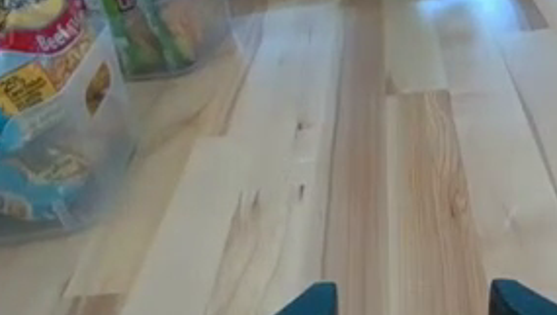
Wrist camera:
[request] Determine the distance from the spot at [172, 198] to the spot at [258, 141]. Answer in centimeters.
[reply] 7.3 centimeters
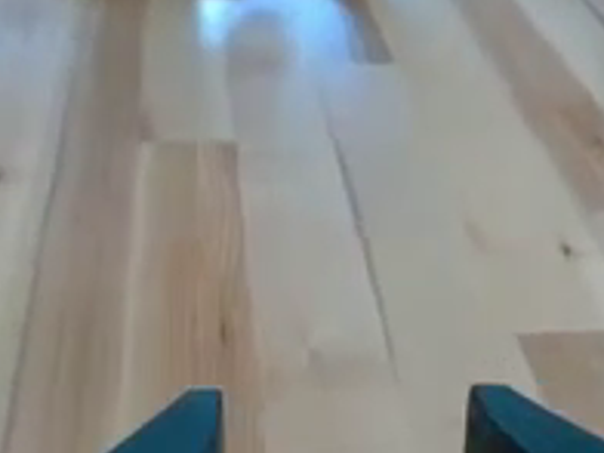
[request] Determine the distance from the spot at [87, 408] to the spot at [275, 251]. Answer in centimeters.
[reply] 10.5 centimeters
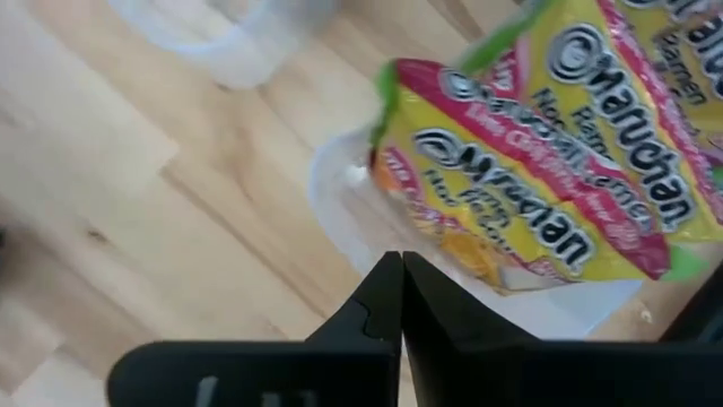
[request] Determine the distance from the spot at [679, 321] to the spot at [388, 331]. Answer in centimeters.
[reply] 28.4 centimeters
